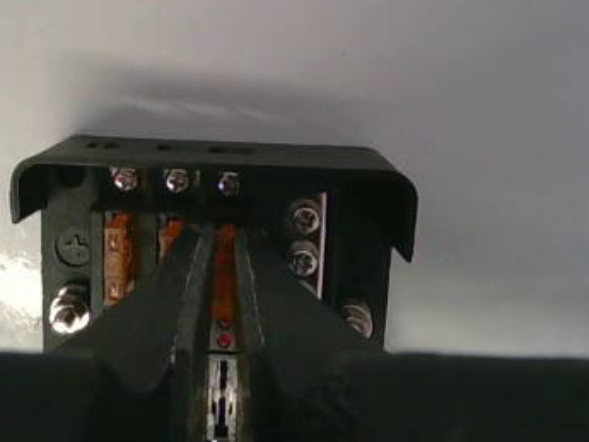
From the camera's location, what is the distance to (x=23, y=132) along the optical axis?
167mm

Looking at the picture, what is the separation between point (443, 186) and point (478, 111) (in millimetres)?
21

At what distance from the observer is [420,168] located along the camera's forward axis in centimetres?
17.6

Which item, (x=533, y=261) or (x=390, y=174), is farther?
(x=533, y=261)

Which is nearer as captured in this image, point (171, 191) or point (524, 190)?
point (171, 191)

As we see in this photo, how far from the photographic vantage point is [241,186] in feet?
0.53

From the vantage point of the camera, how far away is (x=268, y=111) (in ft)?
0.56

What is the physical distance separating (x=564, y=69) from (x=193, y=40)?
0.09 m

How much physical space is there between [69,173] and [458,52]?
0.332ft

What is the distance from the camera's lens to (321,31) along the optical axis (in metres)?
0.17

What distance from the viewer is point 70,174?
16.1cm

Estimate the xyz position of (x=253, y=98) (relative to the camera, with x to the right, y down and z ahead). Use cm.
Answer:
(-1.1, -3.1, 16.8)

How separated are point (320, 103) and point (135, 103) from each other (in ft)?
0.15

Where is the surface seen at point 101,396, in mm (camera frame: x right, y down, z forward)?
(-12, 11, 41)

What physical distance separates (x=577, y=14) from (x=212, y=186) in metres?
0.10

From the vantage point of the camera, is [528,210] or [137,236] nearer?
[137,236]

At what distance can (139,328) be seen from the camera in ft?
0.28

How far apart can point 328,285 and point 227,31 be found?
2.65 inches

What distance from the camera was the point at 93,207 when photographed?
0.16m

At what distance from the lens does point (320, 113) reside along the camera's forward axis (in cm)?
17.1

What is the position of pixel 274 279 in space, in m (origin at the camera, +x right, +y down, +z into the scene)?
(-0.003, 0.009, 0.109)
